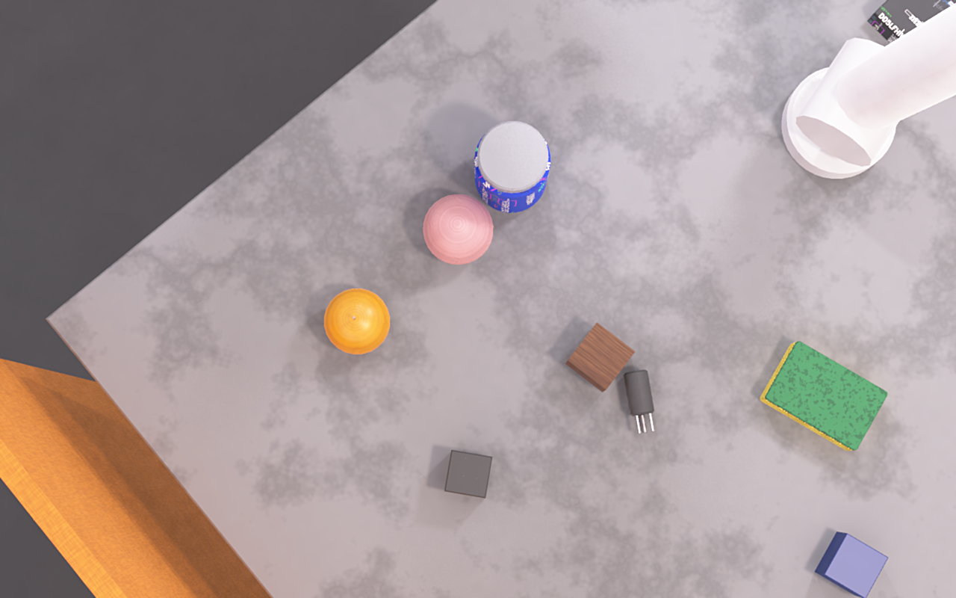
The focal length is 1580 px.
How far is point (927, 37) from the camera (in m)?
1.193
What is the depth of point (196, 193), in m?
2.224
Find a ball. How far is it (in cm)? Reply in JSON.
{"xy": [458, 229], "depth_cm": 146.6}
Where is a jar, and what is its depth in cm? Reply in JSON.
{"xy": [511, 167], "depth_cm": 142.7}
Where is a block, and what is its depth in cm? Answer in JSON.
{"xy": [851, 564], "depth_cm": 145.3}
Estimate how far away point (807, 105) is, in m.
1.432
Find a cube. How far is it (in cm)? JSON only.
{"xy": [600, 357], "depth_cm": 147.4}
